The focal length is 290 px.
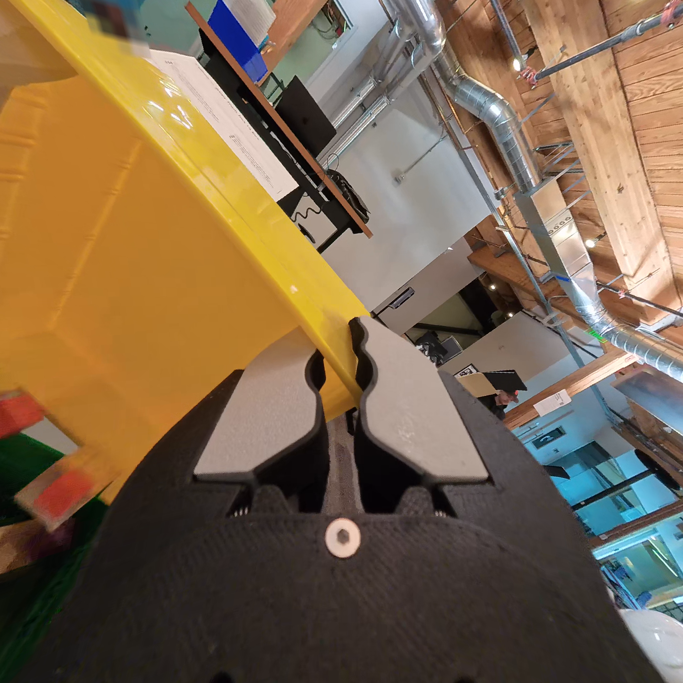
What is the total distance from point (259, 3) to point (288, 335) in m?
1.79

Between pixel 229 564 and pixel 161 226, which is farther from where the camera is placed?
pixel 161 226

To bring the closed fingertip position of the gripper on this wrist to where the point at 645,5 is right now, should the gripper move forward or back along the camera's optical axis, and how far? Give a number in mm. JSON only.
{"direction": "forward", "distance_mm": 1750}

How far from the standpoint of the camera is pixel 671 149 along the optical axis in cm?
234.2

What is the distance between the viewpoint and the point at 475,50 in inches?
120.99

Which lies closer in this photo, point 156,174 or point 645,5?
point 156,174

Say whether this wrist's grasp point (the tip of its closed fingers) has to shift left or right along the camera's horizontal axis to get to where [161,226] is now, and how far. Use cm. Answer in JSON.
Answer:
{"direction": "left", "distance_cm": 11.8}

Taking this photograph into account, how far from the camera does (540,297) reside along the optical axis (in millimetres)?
4953

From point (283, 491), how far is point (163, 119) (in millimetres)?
141

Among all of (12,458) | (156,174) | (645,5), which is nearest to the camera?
(156,174)

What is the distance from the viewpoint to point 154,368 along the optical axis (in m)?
0.24

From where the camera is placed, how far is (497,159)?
396.8 centimetres

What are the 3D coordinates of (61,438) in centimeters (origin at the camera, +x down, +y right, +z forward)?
(12.3, -35.8, 36.6)

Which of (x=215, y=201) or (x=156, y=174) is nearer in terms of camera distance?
(x=215, y=201)

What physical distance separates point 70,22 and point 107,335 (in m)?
0.19

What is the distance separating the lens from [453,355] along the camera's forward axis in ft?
12.15

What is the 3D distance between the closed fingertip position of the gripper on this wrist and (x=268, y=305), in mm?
77

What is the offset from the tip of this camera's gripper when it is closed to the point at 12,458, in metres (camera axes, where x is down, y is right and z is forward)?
(0.119, -0.307, 0.123)

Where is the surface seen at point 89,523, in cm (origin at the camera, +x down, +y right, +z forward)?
(18.7, -26.0, 29.6)

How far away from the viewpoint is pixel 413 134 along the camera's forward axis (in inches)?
156.74

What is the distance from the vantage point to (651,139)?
242.3cm

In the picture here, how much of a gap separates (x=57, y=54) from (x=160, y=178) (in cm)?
6.4

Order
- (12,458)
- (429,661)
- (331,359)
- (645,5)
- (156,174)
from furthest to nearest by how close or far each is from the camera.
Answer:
(645,5) → (12,458) → (156,174) → (331,359) → (429,661)

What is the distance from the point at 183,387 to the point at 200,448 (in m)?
0.20

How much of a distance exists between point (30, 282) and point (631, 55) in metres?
3.72

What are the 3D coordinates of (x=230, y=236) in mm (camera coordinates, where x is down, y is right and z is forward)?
(-37, -39, 102)

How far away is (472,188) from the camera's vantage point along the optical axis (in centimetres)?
436.7
